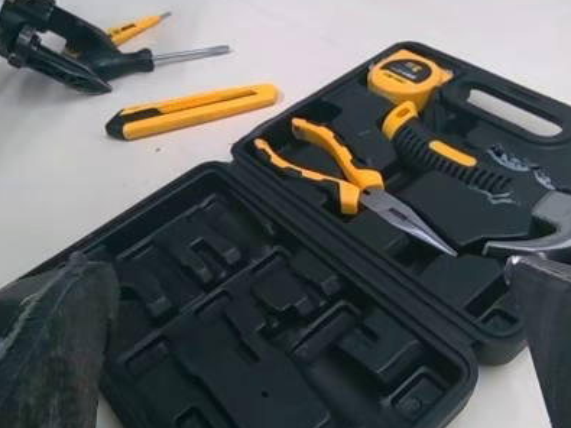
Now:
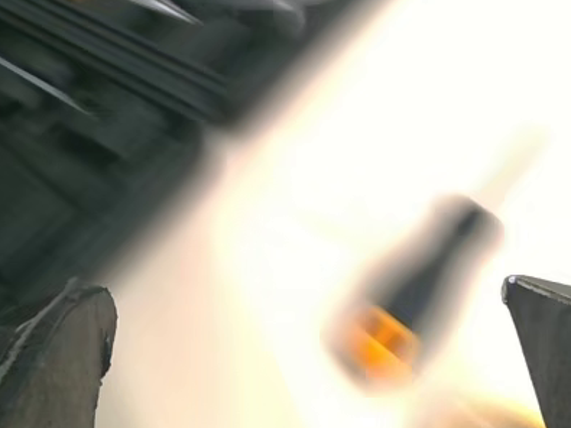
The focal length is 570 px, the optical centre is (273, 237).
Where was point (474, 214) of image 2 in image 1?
out of view
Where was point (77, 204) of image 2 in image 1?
[342, 420]
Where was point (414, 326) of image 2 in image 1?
out of view
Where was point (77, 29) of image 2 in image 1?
[348, 249]
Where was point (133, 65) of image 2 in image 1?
[397, 293]
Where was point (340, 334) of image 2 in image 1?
out of view
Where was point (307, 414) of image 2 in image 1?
out of view
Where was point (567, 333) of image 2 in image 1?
on the gripper
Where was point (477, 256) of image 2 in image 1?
out of view
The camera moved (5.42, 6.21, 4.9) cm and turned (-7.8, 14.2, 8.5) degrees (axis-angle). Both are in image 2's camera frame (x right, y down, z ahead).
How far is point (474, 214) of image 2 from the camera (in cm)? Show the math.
Match in image 1: out of view, so can't triangulate
Depth ~ 23.8 cm
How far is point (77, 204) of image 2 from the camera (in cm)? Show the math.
Match in image 1: (342, 420)
Lens distortion: small
Without the rotation = (342, 420) rotated by (7.8, -14.2, -8.5) degrees = (220, 336)
Disparity in x = 220 - 77 = 143 px
Pixels from centre = 220 - 273 = -53 px
Depth = (focal length * move right - pixels from centre * move ahead) / disparity = (570 * 5.42 - (-53) * 4.9) / 143 = (3089.4 - (-259.7)) / 143 = 3349.1 / 143 = 23.4 cm
